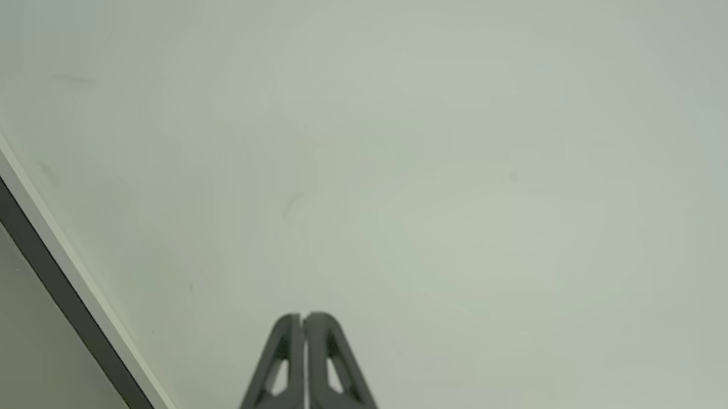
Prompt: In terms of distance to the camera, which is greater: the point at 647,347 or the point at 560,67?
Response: The point at 647,347.

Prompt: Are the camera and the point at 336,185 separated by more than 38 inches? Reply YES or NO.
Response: NO.

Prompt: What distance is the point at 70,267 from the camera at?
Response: 23.7 inches.

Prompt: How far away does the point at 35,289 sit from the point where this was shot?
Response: 23.7 inches.

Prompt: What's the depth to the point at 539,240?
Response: 23.7 inches.

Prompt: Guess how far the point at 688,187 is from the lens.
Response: 22.9 inches.

